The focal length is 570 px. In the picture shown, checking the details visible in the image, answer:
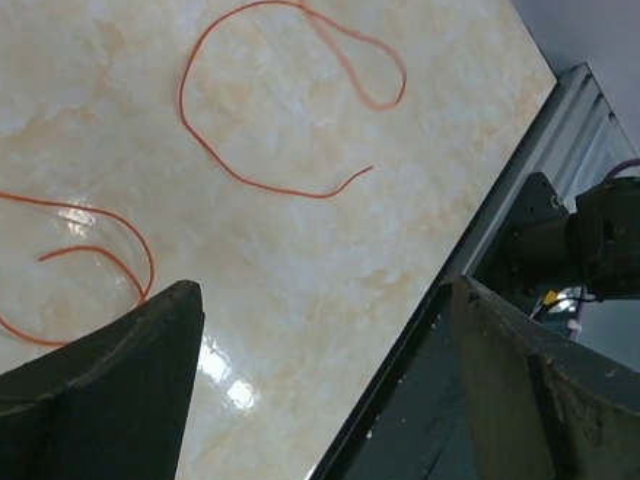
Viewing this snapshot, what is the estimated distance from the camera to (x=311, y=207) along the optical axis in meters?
0.394

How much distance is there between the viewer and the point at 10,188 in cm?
28.0

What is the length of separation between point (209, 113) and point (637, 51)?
54.4cm

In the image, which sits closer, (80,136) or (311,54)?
(80,136)

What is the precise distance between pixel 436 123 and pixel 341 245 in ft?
0.536

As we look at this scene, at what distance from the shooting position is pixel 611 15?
25.06 inches

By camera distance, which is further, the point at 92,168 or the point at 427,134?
the point at 427,134

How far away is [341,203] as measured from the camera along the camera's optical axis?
1.351 feet

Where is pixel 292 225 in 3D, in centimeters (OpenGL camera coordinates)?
(-1.9, 1.0, -38.1)

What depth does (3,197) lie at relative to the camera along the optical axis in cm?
27.8

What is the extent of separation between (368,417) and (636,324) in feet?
1.340

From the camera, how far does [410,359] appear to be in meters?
0.426

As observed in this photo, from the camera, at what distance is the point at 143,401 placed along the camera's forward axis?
0.340 ft

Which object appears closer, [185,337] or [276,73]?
[185,337]

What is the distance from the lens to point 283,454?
13.75 inches

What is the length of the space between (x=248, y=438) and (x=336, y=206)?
0.543 feet

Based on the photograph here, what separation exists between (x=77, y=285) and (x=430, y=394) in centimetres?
26.5

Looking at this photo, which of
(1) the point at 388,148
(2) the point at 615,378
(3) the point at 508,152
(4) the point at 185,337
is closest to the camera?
(2) the point at 615,378

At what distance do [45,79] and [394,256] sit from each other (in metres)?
0.263

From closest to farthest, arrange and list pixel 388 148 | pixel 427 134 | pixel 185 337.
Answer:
pixel 185 337 < pixel 388 148 < pixel 427 134

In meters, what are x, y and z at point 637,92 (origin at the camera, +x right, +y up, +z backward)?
(0.386, 0.179, -0.680)

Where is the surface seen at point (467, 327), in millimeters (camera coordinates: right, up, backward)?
(34, -20, -133)

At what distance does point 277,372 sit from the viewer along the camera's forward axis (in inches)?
14.00
